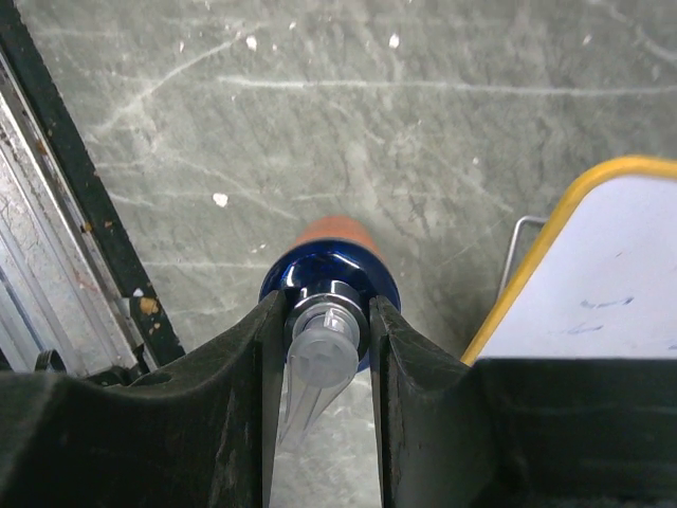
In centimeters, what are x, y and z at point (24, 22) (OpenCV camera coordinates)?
(-21.0, -14.9, 26.9)

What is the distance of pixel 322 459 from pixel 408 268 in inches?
9.00

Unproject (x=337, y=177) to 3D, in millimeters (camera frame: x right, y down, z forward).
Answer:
(-6, -52, 292)

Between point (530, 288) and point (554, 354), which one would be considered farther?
point (554, 354)

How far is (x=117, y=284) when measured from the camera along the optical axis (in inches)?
12.48

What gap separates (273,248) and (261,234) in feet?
0.042

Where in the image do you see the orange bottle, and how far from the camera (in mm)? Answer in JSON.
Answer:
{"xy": [333, 235], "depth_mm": 162}

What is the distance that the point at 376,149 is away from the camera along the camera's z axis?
289 millimetres

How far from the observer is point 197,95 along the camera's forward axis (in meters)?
0.280

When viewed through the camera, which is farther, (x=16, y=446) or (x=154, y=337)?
(x=154, y=337)

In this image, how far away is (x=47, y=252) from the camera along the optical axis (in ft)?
0.976

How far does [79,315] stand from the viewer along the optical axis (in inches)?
12.09

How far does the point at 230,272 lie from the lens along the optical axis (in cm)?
30.4

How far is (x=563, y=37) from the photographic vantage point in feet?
0.914

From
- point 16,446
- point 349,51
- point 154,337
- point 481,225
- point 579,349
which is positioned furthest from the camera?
point 154,337

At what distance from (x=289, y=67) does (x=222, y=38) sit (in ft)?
0.155

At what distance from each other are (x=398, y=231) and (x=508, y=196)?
0.272ft

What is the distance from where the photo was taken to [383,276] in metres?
0.158
